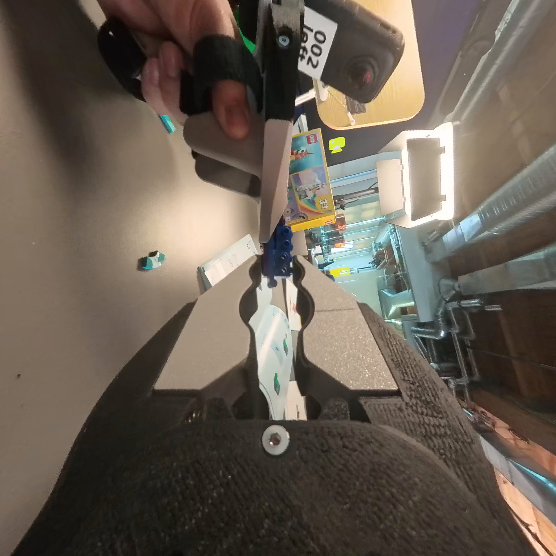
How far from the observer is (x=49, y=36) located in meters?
0.120

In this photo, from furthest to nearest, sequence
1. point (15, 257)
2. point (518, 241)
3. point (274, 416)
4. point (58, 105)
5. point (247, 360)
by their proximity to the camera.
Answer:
point (518, 241)
point (274, 416)
point (58, 105)
point (15, 257)
point (247, 360)

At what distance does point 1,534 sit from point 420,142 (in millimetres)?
702

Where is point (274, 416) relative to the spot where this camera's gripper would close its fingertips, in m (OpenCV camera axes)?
(-0.004, 0.180, 0.128)

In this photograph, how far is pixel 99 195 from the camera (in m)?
0.132

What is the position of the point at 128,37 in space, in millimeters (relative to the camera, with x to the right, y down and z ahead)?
(-88, -142, 137)

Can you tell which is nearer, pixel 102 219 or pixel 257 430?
pixel 257 430

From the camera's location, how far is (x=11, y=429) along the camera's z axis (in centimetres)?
8.3

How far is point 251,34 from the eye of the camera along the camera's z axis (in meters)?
0.173

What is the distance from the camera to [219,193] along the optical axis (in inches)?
11.52

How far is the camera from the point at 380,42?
15.9 cm

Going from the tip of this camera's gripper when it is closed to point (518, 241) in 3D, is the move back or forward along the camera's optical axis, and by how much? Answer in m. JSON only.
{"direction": "forward", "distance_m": 2.848}

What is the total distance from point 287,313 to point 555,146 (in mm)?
2736

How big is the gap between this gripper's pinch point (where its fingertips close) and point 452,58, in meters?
2.146

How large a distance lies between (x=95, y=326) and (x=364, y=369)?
0.127 meters

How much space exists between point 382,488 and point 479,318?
511.1cm

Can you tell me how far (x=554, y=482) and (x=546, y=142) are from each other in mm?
3442

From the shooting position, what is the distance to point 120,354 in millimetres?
128

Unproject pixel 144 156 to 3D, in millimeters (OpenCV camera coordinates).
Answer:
(-98, -90, 173)

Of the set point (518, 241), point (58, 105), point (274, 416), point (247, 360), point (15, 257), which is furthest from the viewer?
point (518, 241)

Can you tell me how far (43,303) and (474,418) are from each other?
5.391 m

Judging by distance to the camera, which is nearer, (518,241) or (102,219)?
(102,219)

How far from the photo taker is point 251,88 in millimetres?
124

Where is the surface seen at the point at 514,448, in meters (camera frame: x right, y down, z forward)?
(3.114, 2.247, 3.076)

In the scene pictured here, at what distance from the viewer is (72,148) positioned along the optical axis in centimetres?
12.1

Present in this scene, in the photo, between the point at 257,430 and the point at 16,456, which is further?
the point at 16,456

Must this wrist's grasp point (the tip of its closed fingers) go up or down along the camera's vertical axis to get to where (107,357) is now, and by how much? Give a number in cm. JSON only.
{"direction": "down", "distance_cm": 5.5}
